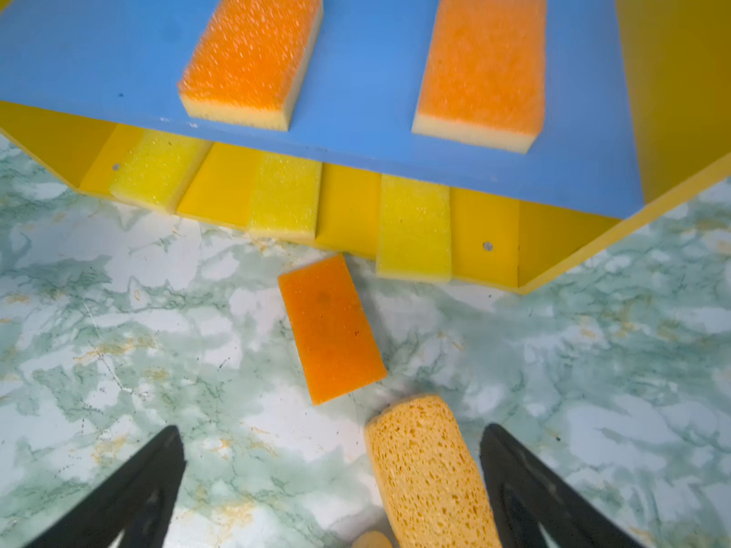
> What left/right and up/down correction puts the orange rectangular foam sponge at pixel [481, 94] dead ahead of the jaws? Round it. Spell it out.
ten centimetres to the right / nine centimetres up
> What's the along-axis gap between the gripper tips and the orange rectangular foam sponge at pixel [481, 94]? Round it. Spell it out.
sixteen centimetres
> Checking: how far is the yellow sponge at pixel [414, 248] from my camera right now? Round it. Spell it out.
thirty centimetres
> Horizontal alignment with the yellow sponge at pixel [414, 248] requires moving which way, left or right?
right
